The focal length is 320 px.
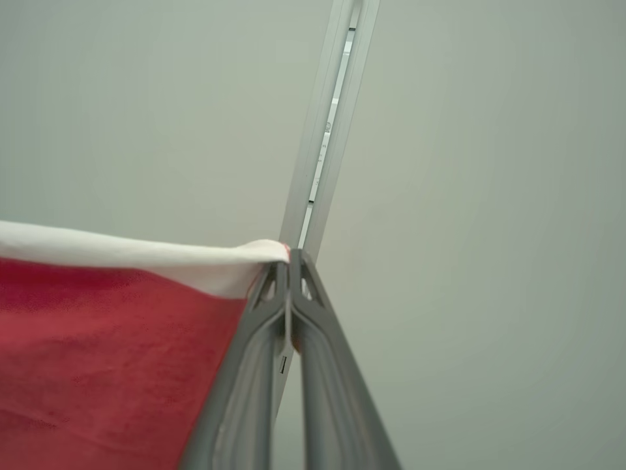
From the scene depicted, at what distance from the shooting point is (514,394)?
0.523m

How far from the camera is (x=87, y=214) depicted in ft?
1.808

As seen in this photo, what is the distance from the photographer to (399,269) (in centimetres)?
52.4

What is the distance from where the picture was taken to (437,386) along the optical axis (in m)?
0.535

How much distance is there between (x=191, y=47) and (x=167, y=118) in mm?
122

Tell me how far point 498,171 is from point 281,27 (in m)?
0.396

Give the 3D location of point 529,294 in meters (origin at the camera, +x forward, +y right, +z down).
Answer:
(0.506, 0.319, 0.087)

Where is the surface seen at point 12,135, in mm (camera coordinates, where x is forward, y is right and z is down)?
(554, -588, -196)

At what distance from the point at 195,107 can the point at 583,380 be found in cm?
74.1

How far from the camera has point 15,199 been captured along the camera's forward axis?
56.3 cm

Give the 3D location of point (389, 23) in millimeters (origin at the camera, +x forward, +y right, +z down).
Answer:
(482, 113, -314)

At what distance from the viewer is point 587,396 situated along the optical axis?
509 mm

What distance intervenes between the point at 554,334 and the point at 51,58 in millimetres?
968

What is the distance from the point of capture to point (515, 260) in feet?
1.653

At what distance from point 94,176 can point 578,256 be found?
793 mm

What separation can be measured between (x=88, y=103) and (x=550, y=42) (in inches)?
29.28

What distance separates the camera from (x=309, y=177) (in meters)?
0.511

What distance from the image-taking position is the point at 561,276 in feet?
1.637
